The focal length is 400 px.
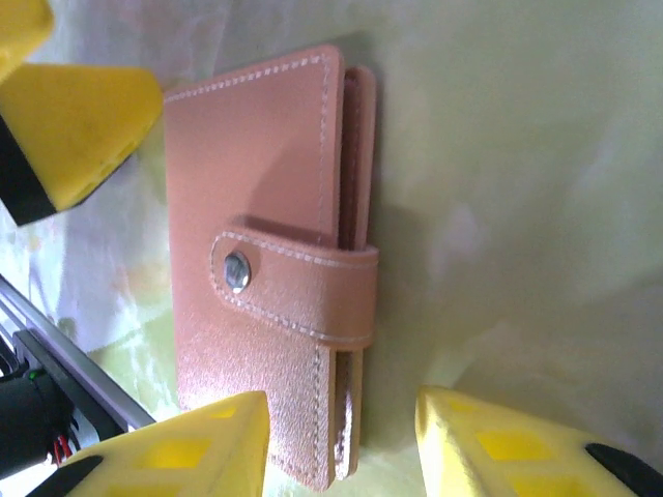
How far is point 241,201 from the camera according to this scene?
0.353 ft

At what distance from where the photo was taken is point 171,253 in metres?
0.138

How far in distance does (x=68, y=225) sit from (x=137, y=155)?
0.111 metres

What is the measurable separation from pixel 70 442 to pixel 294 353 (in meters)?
0.247

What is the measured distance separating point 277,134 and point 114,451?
7.2 cm

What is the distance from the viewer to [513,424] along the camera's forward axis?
71 millimetres

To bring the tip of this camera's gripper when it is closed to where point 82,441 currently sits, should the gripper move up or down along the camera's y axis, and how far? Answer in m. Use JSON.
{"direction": "down", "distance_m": 0.081}

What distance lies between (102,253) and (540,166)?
222 mm

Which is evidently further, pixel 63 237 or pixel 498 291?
pixel 63 237

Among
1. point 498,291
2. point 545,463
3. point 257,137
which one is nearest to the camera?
point 545,463

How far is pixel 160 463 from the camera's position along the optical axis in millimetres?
71

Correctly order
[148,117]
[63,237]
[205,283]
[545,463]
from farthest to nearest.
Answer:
1. [63,237]
2. [148,117]
3. [205,283]
4. [545,463]

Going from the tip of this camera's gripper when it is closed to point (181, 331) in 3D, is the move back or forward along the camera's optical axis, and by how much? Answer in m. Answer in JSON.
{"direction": "forward", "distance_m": 0.048}

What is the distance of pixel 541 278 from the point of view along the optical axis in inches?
2.97

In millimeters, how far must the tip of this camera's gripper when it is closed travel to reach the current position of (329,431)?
10

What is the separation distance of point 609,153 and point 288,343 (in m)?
0.078

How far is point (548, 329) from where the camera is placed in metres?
0.076

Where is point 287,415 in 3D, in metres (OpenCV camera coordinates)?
(-0.012, 0.044, 0.106)

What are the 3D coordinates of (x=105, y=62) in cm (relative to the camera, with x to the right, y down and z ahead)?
(-11.0, -8.9, 19.1)

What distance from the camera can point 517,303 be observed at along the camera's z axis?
7.9cm

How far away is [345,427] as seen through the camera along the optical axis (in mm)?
102

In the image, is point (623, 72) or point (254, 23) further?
point (254, 23)

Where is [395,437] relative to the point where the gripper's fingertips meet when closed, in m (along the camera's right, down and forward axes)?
(0.014, 0.011, 0.009)

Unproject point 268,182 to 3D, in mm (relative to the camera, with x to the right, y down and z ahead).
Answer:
(-16, -16, 100)

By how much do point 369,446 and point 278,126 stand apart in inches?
3.40

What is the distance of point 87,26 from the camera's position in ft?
0.654
